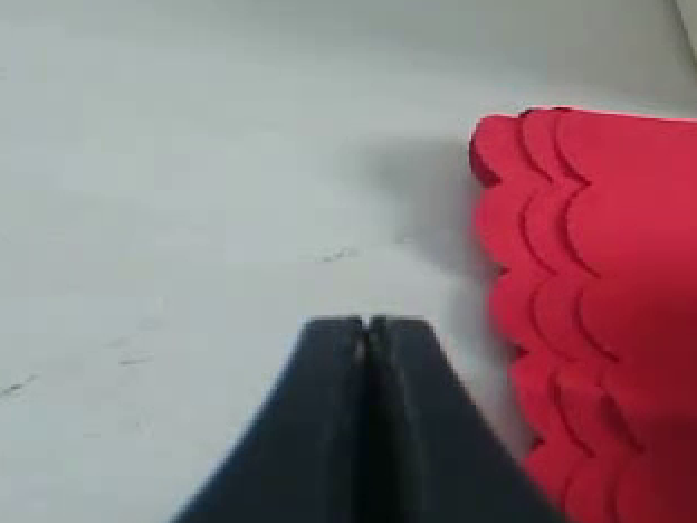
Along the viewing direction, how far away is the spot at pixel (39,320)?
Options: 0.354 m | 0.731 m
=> 0.354 m
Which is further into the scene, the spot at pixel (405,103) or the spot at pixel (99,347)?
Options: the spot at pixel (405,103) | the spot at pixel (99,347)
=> the spot at pixel (405,103)
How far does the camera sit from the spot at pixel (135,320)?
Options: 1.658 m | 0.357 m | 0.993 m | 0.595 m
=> 0.357 m
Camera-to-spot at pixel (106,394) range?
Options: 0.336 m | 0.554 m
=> 0.336 m
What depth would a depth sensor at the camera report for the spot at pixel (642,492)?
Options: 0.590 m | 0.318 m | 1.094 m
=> 0.318 m
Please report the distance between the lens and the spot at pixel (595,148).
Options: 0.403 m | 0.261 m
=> 0.403 m
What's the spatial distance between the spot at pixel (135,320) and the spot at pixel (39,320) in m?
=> 0.030 m
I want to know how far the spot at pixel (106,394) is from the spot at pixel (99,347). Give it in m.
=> 0.018 m
